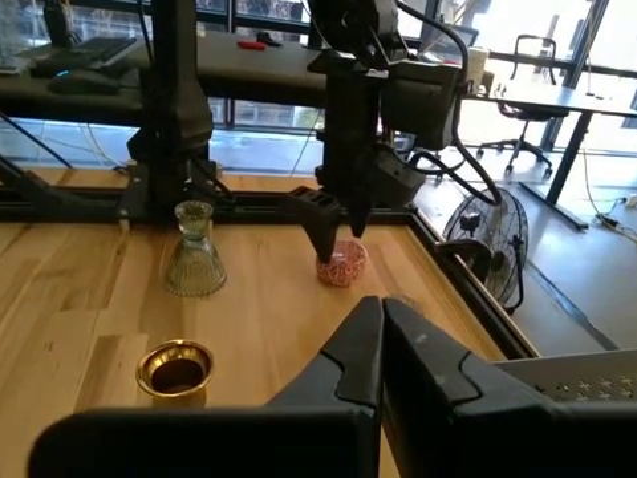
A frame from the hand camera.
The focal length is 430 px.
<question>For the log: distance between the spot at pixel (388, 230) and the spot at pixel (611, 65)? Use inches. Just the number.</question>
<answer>180.9</answer>
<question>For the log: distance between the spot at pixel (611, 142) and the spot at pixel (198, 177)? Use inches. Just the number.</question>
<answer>200.7</answer>
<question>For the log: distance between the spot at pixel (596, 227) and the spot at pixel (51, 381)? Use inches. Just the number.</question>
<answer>133.4</answer>
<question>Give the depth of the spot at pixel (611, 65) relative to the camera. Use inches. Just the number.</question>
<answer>156.0</answer>
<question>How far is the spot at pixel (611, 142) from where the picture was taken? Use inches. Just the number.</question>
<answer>172.6</answer>
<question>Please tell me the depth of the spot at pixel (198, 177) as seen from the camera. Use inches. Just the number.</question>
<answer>24.4</answer>
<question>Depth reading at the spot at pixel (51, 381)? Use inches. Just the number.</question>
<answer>14.5</answer>
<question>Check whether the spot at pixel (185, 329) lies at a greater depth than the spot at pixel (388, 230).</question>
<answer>Nope.</answer>
